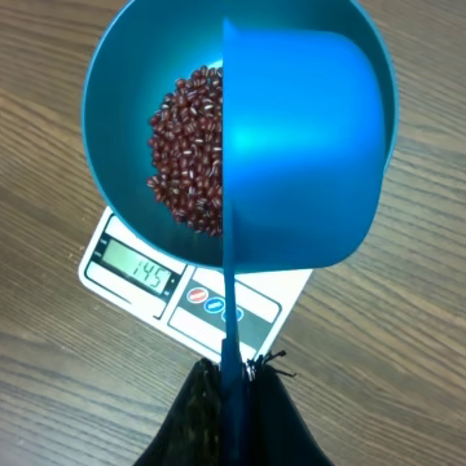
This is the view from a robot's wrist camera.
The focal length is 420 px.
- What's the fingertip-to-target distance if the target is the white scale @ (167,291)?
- 220 mm
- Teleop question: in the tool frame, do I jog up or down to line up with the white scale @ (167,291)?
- down
